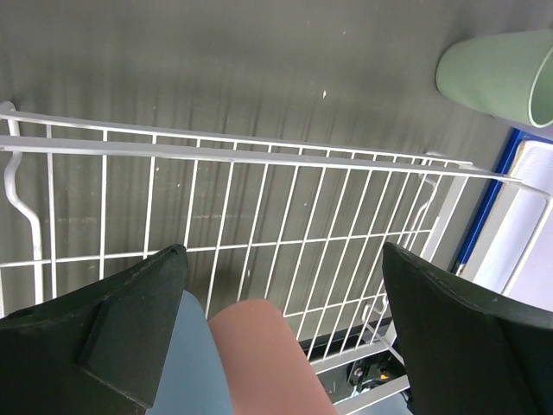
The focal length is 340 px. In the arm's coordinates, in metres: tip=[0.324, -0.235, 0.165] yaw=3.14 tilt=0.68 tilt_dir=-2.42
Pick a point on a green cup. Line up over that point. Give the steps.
Green cup: at (498, 75)
Going straight down, the gripper lands at: (187, 165)
Gap right in the picture ≈ 0.256 m
Gap up in the picture ≈ 0.058 m
Picture right, in the arm's axes = (cos(yaw), sin(yaw)) = (cos(3.14), sin(3.14)) = (-1.000, 0.002)
Picture up, in the arm's axes = (-sin(yaw), cos(yaw)) = (-0.002, -1.000)
Move = gap right × picture right + gap up × picture up = 0.256 × (-1.000, 0.002) + 0.058 × (-0.002, -1.000) = (-0.256, -0.057) m
New position = tip + move = (0.324, -0.235) + (-0.256, -0.057) = (0.068, -0.292) m
Distance to move = √((-0.256)² + (-0.057)²) = 0.262 m
Lined up before the move (within 0.02 m)? 0.262 ≥ 0.02, so no
